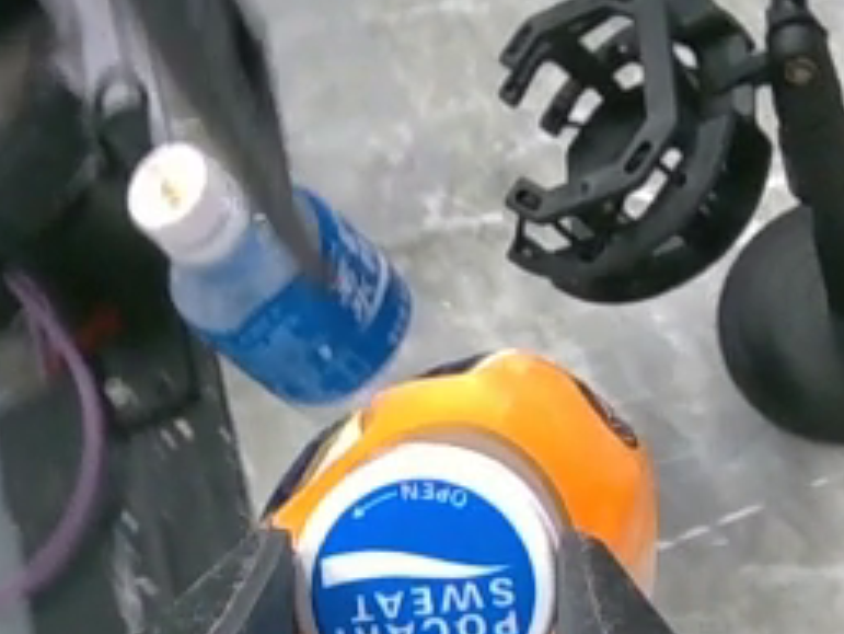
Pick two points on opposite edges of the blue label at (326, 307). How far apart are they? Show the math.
Real size ≈ 6.5 cm
Endpoints: (273, 393), (369, 239)
Size in pixels = sqrt((369 - 273)^2 + (393 - 239)^2) = 181 px
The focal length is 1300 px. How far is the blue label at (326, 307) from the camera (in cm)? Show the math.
Depth = focal length * real size / size in pixels = 1300 * 6.5 / 181 = 46.7 cm
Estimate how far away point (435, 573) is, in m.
0.140
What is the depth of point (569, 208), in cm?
38.3
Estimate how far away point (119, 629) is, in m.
0.591
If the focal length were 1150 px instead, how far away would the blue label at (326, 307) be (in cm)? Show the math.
Depth = focal length * real size / size in pixels = 1150 * 6.5 / 181 = 41.3 cm
